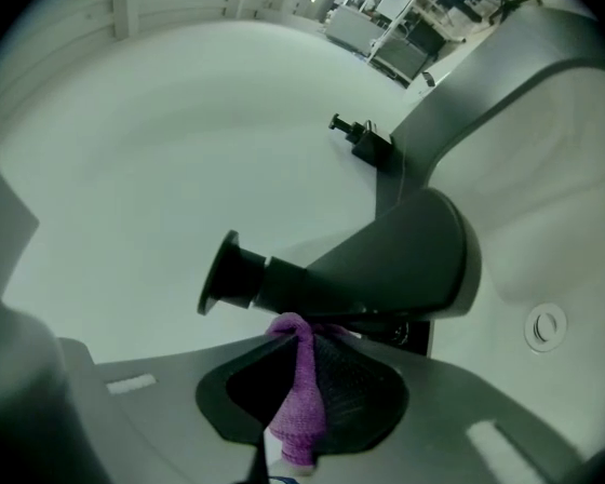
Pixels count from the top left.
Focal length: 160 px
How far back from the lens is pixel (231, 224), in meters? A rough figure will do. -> It's about 0.19 m away.
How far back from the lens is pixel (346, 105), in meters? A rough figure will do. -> It's about 0.44 m away.
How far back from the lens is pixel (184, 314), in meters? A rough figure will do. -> It's about 0.14 m away.
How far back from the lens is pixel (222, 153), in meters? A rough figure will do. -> It's about 0.22 m away.
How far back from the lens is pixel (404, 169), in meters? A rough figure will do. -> It's about 0.26 m away.
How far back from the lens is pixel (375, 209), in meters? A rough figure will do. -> It's about 0.30 m away.
